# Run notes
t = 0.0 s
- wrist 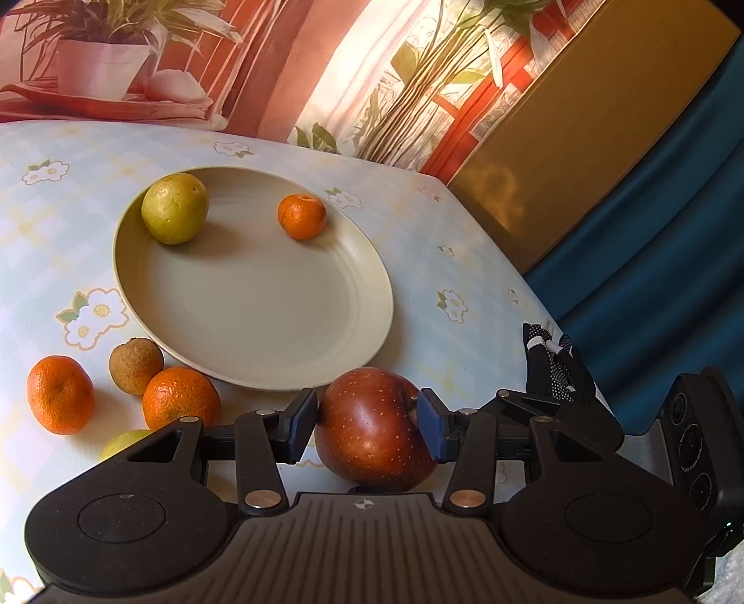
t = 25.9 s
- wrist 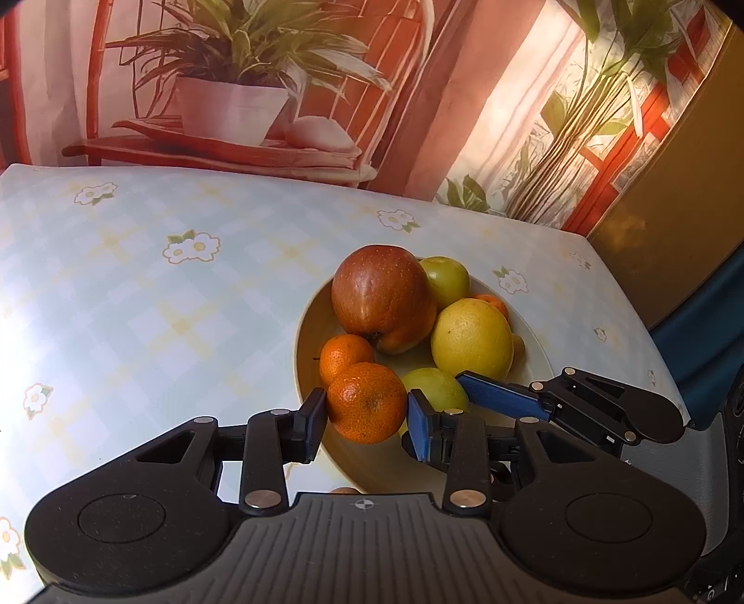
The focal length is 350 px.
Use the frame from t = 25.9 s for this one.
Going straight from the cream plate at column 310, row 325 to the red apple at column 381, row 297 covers 1.8 in.
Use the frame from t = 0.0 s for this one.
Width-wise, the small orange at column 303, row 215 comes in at 1.5 in.
